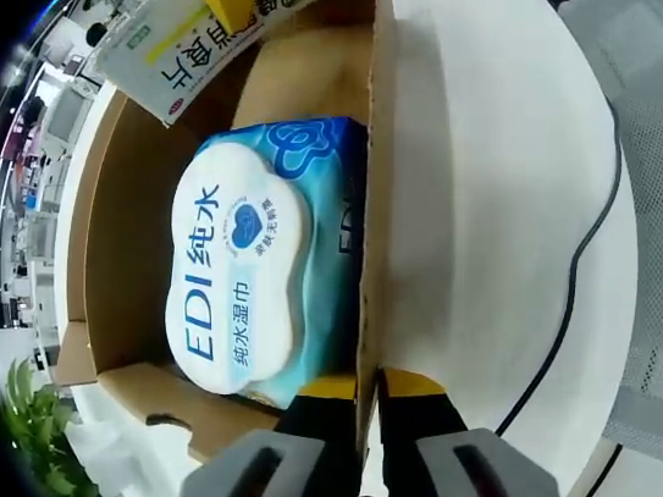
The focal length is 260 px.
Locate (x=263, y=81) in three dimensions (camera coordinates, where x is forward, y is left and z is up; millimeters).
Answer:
(175, 61, 136)

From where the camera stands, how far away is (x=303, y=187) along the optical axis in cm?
9.4

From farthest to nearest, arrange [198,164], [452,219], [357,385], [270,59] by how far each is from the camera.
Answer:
[270,59], [452,219], [198,164], [357,385]

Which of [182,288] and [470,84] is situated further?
[470,84]

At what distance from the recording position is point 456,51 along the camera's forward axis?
131mm

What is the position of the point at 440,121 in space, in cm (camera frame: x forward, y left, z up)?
(13.2, -6.3, 7.7)

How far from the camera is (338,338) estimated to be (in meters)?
0.100

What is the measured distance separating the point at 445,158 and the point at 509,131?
49 millimetres

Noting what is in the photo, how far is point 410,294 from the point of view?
12.9cm

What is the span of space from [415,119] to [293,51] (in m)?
0.127

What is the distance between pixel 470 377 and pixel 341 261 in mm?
98

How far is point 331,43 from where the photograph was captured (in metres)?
0.161

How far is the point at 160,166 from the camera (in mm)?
137

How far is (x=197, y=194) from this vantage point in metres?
0.100

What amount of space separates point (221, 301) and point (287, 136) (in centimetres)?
7.2

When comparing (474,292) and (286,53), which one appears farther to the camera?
(286,53)

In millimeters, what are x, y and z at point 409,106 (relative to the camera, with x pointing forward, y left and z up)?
(138, -46, 89)

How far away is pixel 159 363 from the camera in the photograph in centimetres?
12.2

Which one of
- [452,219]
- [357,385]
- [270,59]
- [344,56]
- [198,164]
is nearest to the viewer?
[357,385]

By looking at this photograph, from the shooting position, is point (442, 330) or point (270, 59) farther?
point (270, 59)

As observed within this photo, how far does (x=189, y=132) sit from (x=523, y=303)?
242 mm

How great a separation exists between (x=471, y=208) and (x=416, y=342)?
0.078m

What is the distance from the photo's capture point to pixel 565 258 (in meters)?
0.101
